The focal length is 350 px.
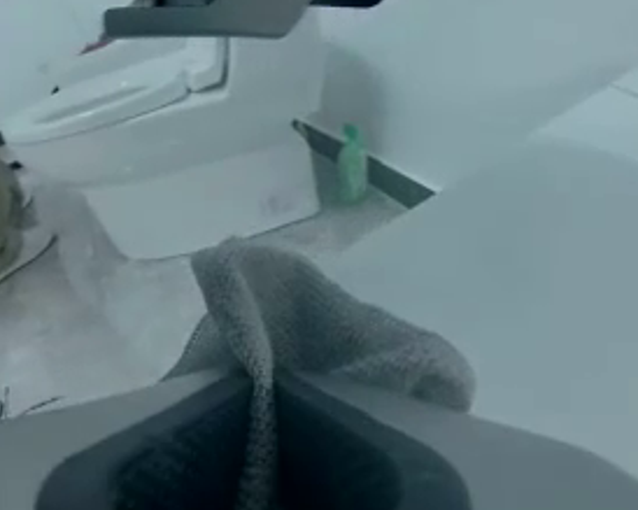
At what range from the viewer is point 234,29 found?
3.54 inches

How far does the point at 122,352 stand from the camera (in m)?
0.726

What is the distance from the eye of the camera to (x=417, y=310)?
15.6 centimetres

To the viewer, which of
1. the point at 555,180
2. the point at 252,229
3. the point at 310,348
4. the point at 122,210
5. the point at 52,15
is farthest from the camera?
the point at 52,15

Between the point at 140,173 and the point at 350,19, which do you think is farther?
the point at 350,19

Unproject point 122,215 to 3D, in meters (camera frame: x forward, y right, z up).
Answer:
(0.795, -0.490, 0.087)

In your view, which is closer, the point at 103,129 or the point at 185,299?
the point at 103,129

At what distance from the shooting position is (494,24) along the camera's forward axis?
1.783 ft

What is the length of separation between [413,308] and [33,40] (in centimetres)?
254.8

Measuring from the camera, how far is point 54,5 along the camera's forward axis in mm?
1405

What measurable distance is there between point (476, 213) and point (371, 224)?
783 mm

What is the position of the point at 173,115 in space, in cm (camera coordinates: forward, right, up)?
(62.9, -29.0, 27.7)

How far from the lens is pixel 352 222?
97.5 centimetres

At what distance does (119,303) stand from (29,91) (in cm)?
192.7

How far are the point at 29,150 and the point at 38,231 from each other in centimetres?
60.4

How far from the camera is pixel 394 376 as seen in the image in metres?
0.118

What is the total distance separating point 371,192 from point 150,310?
0.697 meters

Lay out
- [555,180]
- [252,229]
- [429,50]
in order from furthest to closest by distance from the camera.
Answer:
[252,229] > [429,50] > [555,180]

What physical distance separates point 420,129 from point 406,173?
145 mm

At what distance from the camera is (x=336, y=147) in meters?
1.132

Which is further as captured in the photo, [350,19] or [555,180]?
[350,19]

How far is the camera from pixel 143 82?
0.651 meters

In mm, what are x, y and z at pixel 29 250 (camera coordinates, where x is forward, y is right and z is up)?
(942, -949, -21)
